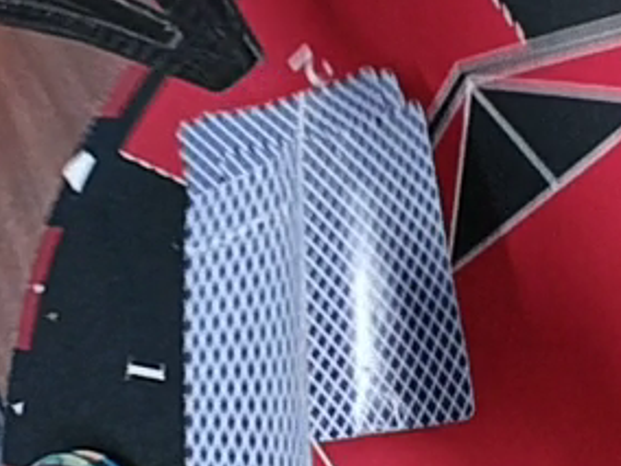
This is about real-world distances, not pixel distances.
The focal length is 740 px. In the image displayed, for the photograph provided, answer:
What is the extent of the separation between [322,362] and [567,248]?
0.251 feet

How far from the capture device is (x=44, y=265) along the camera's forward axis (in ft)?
0.808

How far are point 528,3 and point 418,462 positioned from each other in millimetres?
144

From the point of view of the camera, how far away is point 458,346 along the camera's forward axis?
183 mm

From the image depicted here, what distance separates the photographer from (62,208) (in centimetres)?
25.0

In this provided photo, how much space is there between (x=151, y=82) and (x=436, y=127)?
10.0cm

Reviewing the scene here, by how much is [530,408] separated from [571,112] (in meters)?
0.087

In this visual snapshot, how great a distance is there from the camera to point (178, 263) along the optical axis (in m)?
0.233

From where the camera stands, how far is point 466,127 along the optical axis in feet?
0.716

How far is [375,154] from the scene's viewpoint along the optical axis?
199 mm

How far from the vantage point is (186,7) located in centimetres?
13.8

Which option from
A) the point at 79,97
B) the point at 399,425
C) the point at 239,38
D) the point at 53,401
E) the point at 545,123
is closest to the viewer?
the point at 239,38

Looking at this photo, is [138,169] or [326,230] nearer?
[326,230]

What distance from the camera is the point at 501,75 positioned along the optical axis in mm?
219

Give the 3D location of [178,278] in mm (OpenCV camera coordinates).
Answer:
(-42, 14, 231)

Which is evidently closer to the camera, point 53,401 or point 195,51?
point 195,51

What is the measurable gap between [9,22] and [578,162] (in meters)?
0.156

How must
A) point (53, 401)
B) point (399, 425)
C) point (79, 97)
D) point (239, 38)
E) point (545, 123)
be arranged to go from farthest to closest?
1. point (79, 97)
2. point (53, 401)
3. point (545, 123)
4. point (399, 425)
5. point (239, 38)

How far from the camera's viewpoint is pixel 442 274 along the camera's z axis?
187 mm

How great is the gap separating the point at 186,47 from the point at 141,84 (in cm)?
11.2

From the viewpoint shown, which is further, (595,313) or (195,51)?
(595,313)

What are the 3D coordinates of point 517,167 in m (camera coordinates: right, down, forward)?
(0.060, -0.019, 0.211)

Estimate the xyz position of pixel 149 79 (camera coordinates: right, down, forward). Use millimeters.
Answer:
(-56, -54, 253)
